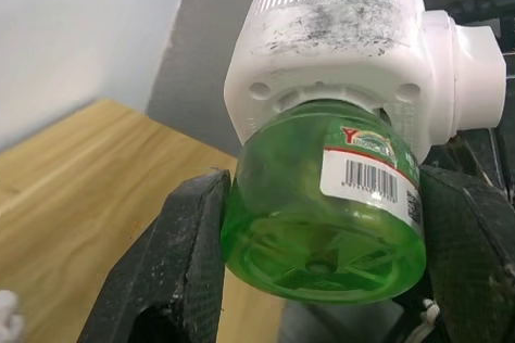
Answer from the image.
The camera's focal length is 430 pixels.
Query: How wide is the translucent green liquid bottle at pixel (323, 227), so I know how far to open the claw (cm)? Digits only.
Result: 4
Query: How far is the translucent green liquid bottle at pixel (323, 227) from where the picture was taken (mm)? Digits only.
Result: 78
